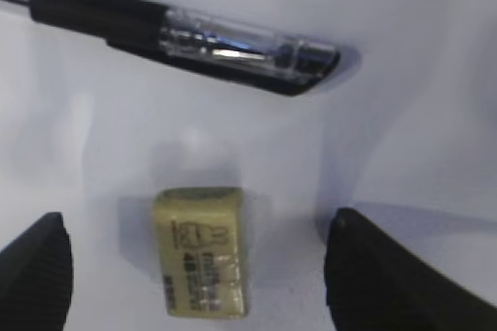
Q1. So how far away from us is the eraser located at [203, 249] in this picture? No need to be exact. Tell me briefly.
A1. The eraser located at [203, 249] lies at roughly 0.12 m from the camera.

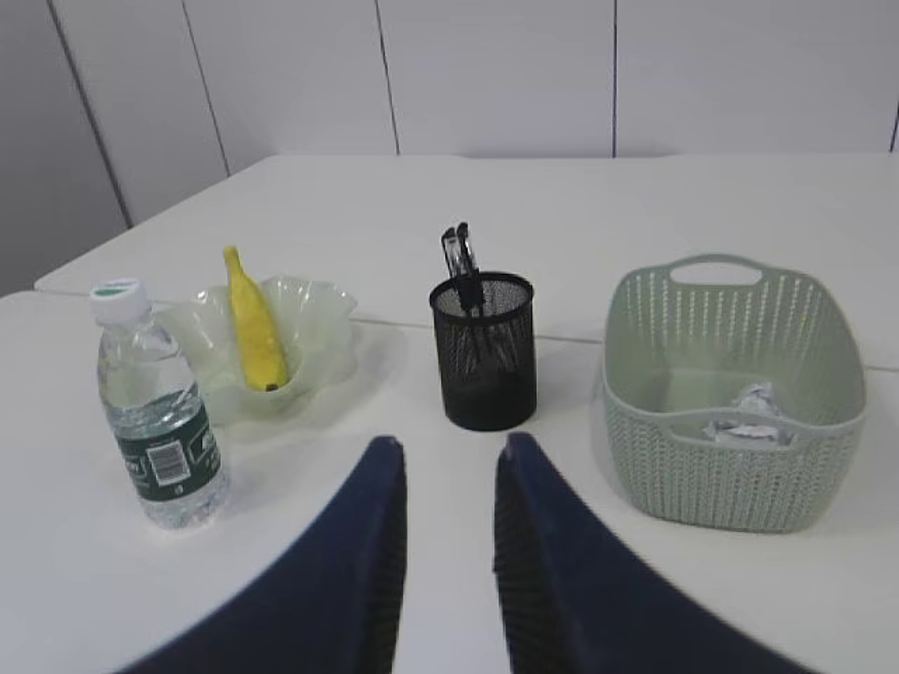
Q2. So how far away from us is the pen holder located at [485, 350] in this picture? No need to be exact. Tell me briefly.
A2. The pen holder located at [485, 350] lies at roughly 0.52 m from the camera.

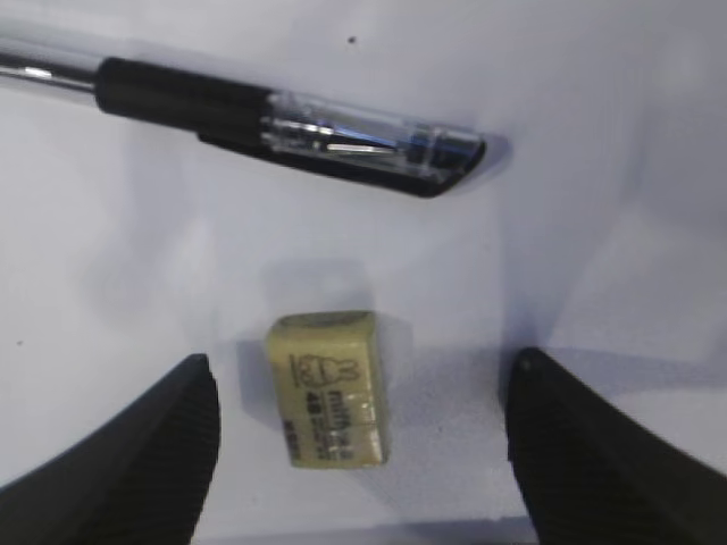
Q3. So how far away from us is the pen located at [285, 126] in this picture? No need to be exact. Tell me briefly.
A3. The pen located at [285, 126] lies at roughly 0.10 m from the camera.

